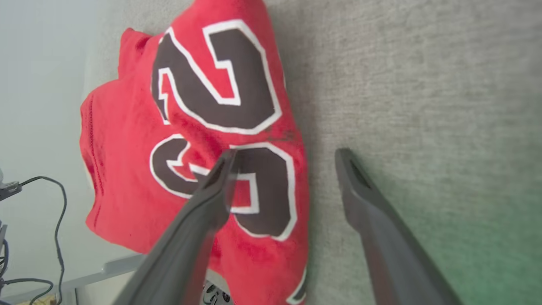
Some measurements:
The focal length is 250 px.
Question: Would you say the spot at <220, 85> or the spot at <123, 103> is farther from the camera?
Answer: The spot at <123, 103>

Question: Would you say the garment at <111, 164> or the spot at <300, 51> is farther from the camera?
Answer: The garment at <111, 164>

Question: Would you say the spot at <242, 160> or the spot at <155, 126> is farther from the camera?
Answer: The spot at <155, 126>

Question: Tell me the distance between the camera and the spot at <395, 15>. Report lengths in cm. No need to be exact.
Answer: 8 centimeters

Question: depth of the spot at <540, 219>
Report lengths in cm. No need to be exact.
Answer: 6 centimeters

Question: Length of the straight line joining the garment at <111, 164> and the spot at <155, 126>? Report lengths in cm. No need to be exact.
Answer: 8 centimeters

